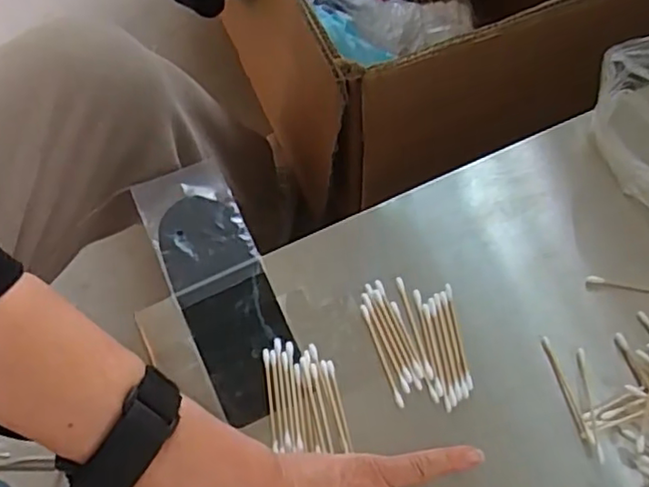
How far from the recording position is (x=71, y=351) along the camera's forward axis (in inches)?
10.63

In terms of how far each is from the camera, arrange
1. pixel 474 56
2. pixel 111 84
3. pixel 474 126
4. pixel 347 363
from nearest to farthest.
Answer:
pixel 347 363 < pixel 111 84 < pixel 474 56 < pixel 474 126

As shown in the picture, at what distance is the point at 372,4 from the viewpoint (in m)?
0.720

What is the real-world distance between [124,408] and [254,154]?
537 mm

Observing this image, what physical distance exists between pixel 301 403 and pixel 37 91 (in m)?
0.287

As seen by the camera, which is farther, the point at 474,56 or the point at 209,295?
the point at 474,56

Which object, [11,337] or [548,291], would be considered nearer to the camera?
[11,337]

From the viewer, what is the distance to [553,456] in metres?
0.391

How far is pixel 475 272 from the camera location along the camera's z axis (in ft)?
1.440

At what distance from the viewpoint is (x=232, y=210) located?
0.457 meters

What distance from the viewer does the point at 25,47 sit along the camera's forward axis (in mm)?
443

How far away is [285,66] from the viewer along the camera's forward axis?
960mm

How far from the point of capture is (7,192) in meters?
0.439

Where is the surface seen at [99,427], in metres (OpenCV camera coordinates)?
(-0.099, 0.081, 0.275)

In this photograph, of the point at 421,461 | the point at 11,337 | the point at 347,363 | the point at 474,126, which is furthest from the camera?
the point at 474,126

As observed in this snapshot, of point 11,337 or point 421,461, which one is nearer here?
point 11,337

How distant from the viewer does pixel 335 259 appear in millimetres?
446

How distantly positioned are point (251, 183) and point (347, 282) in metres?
0.315

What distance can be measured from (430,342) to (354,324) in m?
0.052

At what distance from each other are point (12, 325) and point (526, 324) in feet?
1.029

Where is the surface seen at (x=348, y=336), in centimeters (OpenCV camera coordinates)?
(1.6, 6.2, 41.9)

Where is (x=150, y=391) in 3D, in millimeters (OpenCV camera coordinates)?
(-81, 68, 290)

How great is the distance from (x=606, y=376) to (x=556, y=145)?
6.90 inches
